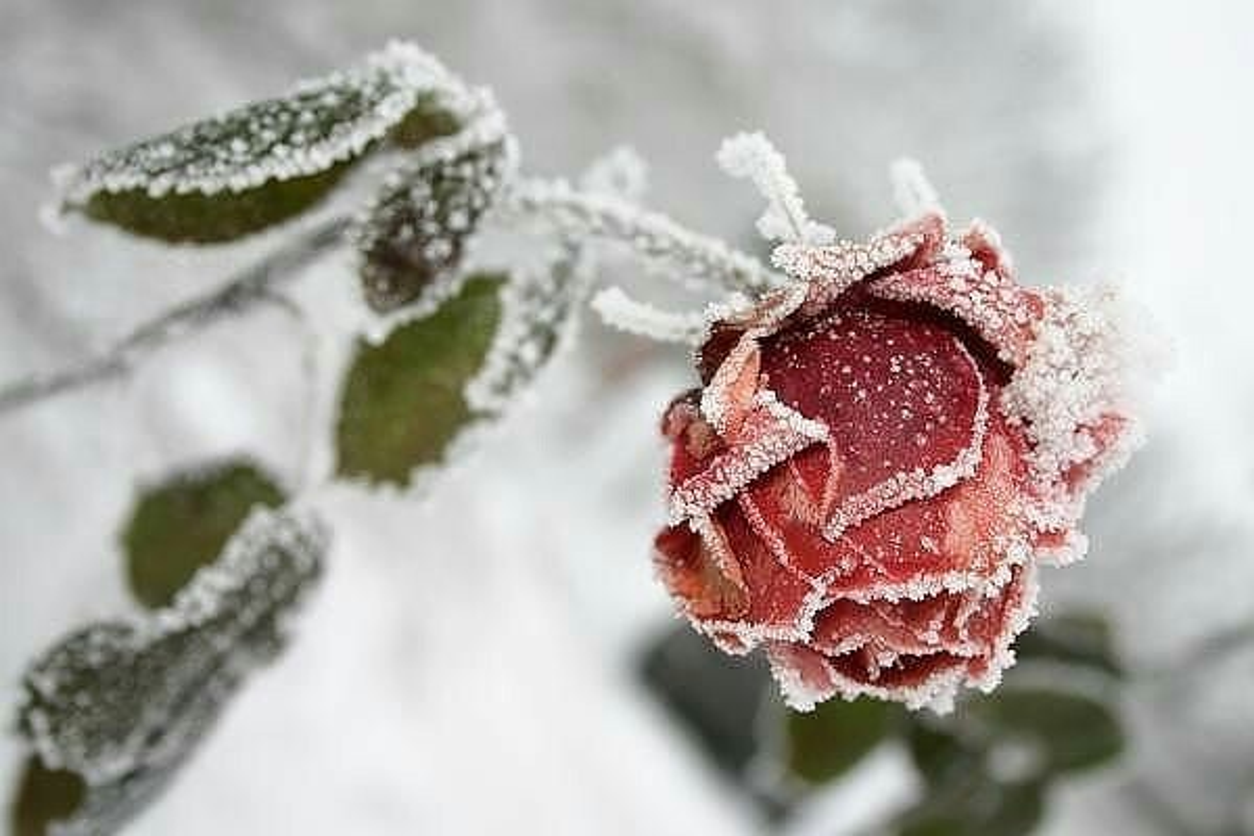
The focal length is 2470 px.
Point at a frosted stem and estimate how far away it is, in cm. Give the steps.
Pixel: (640, 235)
Edges: (515, 189), (782, 283)
Size in pixels = sqrt((782 - 515)^2 + (283 - 189)^2) = 283 px
Actual size: about 3.2 cm
Distance from the camera = focal length * actual size / size in pixels = 2470 * 3.2 / 283 = 27.9 cm
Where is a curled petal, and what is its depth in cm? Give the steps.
Pixel: (910, 531)
Edges: (765, 542), (1029, 517)
Size in pixels = sqrt((1029 - 765)^2 + (542 - 517)^2) = 265 px
Actual size: about 2.6 cm
Distance from the camera = focal length * actual size / size in pixels = 2470 * 2.6 / 265 = 24.2 cm
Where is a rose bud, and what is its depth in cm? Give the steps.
Pixel: (891, 462)
Edges: (745, 651), (1025, 287)
Size in pixels = sqrt((1025 - 745)^2 + (651 - 287)^2) = 459 px
Actual size: about 4.6 cm
Distance from the camera = focal length * actual size / size in pixels = 2470 * 4.6 / 459 = 24.8 cm
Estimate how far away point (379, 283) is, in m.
0.289
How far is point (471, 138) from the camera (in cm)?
28.4
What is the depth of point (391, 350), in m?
0.304
